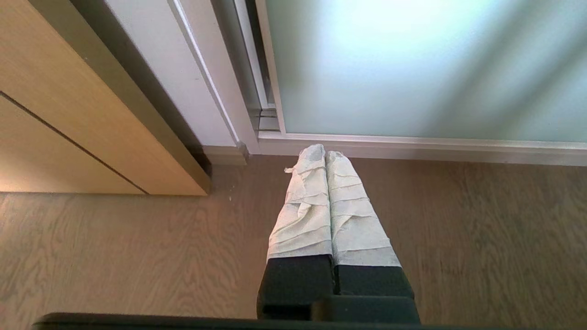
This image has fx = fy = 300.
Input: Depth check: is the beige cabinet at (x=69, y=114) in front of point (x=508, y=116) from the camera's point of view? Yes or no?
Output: yes
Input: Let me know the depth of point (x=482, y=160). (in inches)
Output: Estimated at 30.4 inches.
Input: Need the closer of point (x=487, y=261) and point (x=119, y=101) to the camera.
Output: It's point (x=119, y=101).
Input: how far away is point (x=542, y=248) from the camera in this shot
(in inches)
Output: Its depth is about 26.5 inches.
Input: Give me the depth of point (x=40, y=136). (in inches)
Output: Depth: 20.7 inches.
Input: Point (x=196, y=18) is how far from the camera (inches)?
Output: That's 16.8 inches.
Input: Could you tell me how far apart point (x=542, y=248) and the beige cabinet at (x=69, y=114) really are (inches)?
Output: approx 38.6 inches
